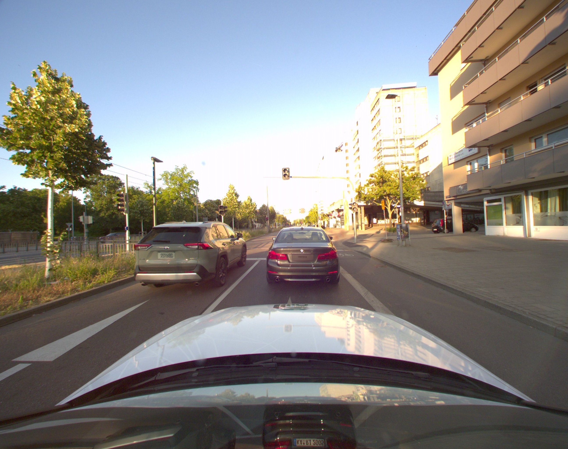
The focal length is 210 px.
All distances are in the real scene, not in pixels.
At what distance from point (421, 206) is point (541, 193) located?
2825cm

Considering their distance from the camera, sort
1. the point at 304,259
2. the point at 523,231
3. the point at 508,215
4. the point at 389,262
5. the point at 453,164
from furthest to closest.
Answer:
the point at 453,164
the point at 508,215
the point at 523,231
the point at 389,262
the point at 304,259

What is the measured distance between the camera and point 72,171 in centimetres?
606

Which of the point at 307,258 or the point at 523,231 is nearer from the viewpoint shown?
the point at 307,258

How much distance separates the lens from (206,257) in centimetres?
474

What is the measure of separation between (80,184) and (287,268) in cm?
740

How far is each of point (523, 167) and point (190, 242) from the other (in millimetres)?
14992

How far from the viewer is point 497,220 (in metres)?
13.7

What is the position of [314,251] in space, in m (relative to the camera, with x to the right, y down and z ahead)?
(0.58, 0.60, 4.65)

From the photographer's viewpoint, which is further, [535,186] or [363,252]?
[535,186]

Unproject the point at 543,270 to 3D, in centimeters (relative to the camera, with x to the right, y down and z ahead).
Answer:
(631, 116, 525)

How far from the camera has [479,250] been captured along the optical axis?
8.68 metres

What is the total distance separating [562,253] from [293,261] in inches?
366

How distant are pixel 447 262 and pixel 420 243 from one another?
6.36m

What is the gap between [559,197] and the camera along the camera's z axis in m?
10.8

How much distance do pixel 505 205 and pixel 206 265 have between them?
17.6 m

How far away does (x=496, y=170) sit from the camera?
11757mm

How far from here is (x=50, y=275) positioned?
231 inches

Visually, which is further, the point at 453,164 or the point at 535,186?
the point at 453,164

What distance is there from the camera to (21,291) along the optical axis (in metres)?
4.76

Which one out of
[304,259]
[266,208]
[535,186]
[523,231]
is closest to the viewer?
[304,259]

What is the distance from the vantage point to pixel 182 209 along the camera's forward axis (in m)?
36.2

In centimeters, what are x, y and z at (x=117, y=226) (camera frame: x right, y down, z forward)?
(-4151, 71, 5182)
